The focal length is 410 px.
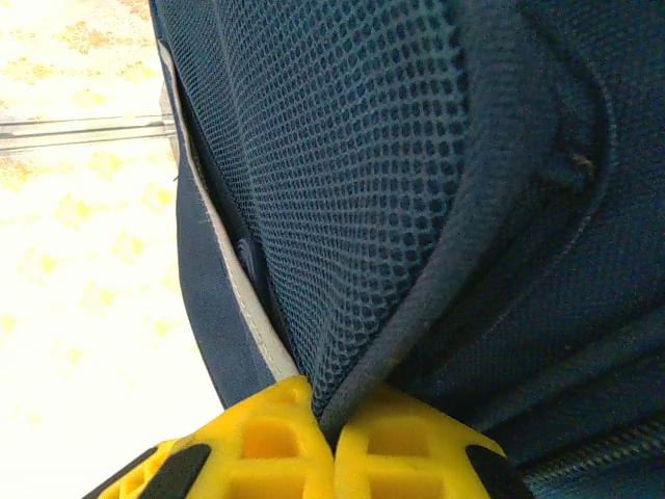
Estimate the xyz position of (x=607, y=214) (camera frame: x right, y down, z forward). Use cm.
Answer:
(4.7, -0.5, 6.9)

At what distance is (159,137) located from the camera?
0.70m

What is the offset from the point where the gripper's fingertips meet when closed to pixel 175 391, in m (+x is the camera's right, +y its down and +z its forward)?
(-0.262, 0.200, 0.559)

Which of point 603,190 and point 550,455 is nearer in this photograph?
point 603,190

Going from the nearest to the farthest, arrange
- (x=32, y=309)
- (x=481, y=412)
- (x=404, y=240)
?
(x=404, y=240) < (x=481, y=412) < (x=32, y=309)

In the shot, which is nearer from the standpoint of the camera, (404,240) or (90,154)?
(404,240)

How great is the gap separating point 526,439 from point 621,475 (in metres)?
0.02

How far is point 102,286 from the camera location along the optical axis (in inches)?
24.70

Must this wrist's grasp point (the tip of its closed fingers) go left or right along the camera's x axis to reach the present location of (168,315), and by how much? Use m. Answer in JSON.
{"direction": "left", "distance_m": 0.278}

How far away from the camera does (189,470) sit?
5.7cm

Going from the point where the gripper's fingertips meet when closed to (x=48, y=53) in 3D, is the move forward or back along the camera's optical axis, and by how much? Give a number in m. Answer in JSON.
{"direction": "forward", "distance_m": 0.371}

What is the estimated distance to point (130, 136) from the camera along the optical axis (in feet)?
2.18

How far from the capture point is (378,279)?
0.07 m

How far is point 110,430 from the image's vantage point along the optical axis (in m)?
0.60

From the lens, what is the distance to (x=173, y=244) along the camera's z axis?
0.69m

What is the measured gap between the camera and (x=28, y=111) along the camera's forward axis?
56.3cm

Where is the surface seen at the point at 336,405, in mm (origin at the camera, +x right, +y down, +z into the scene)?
(0, 28, 70)

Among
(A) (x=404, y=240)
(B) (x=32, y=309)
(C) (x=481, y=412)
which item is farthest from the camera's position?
(B) (x=32, y=309)

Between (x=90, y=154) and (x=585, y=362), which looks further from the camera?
(x=90, y=154)

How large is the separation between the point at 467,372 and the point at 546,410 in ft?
0.07

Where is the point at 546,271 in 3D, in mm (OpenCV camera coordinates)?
(38, 5, 73)

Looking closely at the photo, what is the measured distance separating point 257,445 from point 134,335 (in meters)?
0.66

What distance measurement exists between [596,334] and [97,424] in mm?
701

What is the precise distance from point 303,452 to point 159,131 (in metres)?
0.73

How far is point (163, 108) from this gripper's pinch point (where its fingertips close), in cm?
65.2

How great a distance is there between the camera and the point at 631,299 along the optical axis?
7.4cm

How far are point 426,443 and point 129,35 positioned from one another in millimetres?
559
